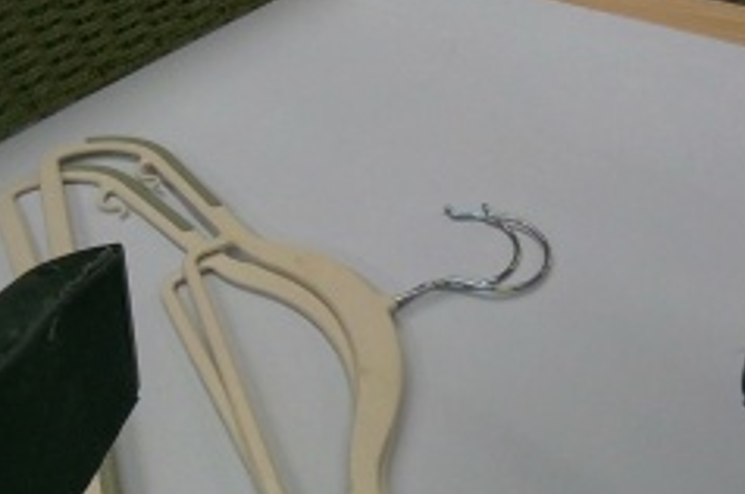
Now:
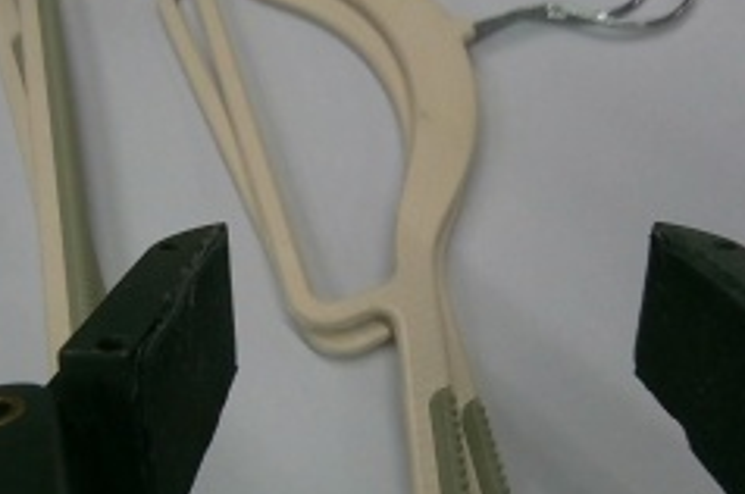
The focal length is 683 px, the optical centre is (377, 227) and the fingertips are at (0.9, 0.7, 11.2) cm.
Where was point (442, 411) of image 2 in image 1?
out of view
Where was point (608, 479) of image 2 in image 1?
out of view
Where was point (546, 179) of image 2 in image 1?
[459, 412]
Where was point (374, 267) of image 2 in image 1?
[335, 489]
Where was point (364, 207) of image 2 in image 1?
[326, 443]
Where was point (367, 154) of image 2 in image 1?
[326, 402]
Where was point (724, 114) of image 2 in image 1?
[580, 351]
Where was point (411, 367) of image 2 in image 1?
out of view
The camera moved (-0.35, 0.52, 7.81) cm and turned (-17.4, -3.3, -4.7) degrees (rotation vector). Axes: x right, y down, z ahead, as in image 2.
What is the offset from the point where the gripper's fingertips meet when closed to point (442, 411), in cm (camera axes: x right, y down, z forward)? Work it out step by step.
In image 1: out of view, so can't triangulate
Depth ≈ 14.7 cm
Right of the camera = (x - centre x) · depth / focal length = (442 - 377) · 14.7 / 683 = 1.4 cm
Down from the camera = (y - centre y) · depth / focal length = (411 - 227) · 14.7 / 683 = 4.0 cm
Offset = (right, down, depth) - fingertips = (1.4, 4.0, 14.7) - (0.9, 0.7, 11.2) = (0.5, 3.3, 3.5) cm
Between the fingers? no
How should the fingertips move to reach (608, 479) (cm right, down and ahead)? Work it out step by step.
In image 1: out of view, so can't triangulate
Depth ≈ 14.2 cm
Right of the camera = (x - centre x) · depth / focal length = (608 - 377) · 14.2 / 683 = 4.8 cm
Down from the camera = (y - centre y) · depth / focal length = (479 - 227) · 14.2 / 683 = 5.2 cm
Offset = (right, down, depth) - fingertips = (4.8, 5.2, 14.2) - (0.9, 0.7, 11.2) = (3.9, 4.5, 3.0) cm
Between the fingers? no
